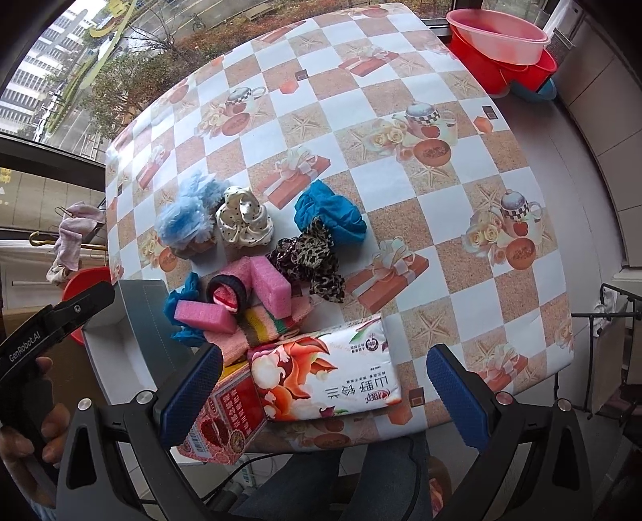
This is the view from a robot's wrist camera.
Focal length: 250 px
What depth does the camera see the spot at (158,290) at?
0.334 meters
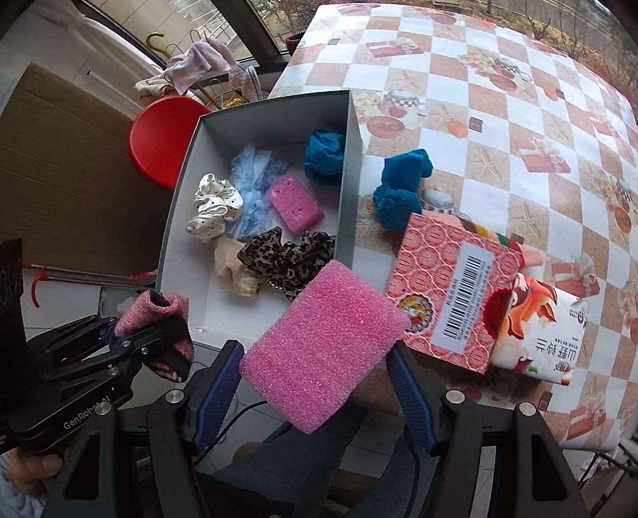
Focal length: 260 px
What depth does the camera see the spot at (310,403) at?
0.097 meters
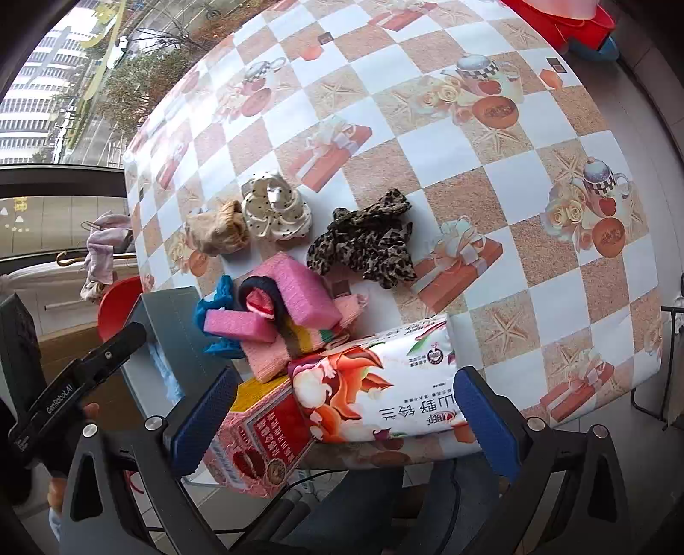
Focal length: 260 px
What depth does the camera see the spot at (276,321) at?
0.280 meters
